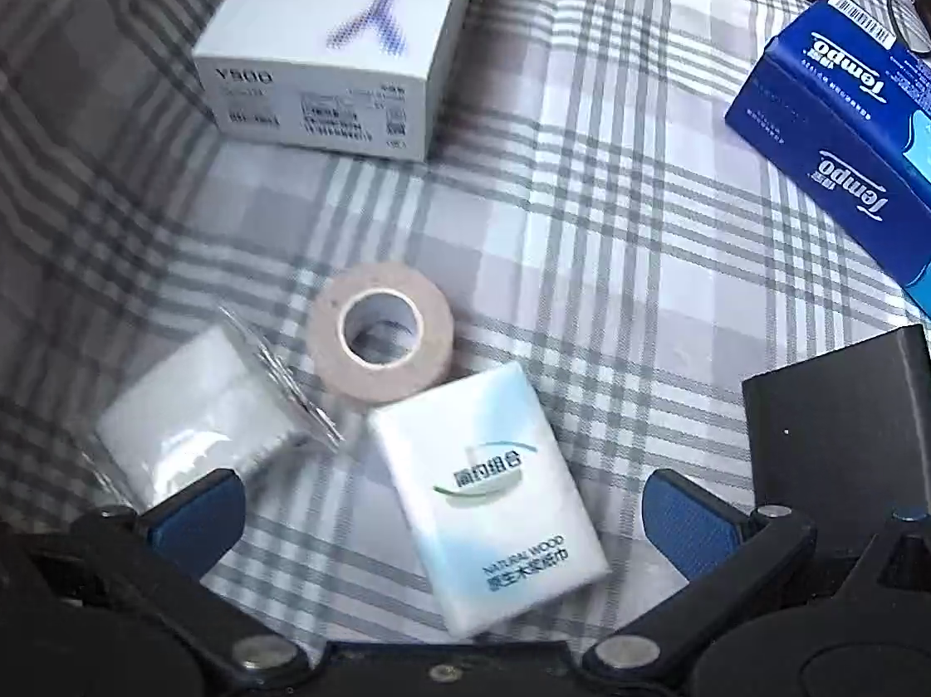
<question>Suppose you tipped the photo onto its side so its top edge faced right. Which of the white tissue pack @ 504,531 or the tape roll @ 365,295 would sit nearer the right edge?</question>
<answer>The tape roll</answer>
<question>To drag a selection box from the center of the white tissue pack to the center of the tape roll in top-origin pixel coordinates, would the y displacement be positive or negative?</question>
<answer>Negative</answer>
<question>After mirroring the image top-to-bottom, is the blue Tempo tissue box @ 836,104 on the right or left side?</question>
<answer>Right</answer>
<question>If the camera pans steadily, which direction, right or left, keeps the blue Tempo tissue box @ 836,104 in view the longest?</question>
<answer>Right</answer>
